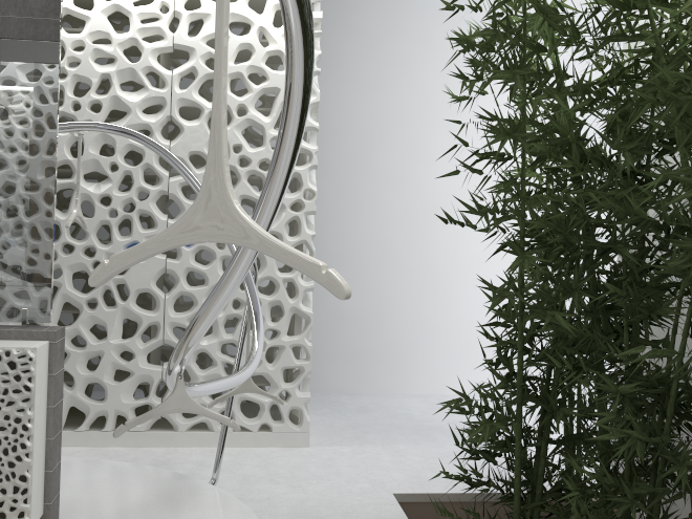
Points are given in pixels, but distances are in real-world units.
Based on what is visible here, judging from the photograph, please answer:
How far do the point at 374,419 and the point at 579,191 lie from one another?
4.22 meters

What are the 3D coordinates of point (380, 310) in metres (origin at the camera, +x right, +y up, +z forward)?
(0.32, -0.48, 8.72)

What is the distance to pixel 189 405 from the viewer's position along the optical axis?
3.08 m

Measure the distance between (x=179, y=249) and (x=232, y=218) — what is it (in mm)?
5048

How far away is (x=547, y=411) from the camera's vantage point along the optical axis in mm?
3838

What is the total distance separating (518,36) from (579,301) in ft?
3.43

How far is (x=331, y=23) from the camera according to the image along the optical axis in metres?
8.61

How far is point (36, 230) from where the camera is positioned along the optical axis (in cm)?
397

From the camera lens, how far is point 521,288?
3.67m

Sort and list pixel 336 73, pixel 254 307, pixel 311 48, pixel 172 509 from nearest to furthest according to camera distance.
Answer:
1. pixel 311 48
2. pixel 172 509
3. pixel 254 307
4. pixel 336 73

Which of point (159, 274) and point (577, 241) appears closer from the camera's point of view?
point (577, 241)

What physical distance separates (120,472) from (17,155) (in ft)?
6.16

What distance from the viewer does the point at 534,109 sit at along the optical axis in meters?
3.35

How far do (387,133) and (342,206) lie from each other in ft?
2.64

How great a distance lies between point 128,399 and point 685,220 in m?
4.21

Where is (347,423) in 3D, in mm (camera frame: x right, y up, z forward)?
(13, -1271, 7273)

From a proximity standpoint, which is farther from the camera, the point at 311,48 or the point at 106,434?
the point at 106,434

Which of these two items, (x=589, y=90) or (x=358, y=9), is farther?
(x=358, y=9)

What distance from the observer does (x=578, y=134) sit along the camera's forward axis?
381 centimetres

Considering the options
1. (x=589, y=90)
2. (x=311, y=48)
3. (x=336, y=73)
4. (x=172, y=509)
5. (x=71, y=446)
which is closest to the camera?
(x=311, y=48)

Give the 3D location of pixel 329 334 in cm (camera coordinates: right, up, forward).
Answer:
(-15, -70, 867)

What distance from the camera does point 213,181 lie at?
133cm

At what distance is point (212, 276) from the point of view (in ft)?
20.6
